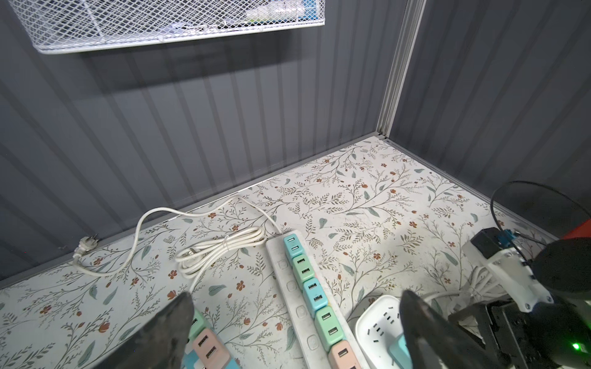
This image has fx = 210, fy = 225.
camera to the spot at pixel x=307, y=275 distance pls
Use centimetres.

about 33.0 centimetres

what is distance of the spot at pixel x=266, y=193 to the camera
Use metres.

about 0.570 metres

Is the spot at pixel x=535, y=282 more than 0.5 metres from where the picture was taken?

no

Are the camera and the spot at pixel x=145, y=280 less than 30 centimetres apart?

no

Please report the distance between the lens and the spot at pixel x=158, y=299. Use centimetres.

about 38.2 centimetres

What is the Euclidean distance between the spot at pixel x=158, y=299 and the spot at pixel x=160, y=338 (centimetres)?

about 39.9 centimetres

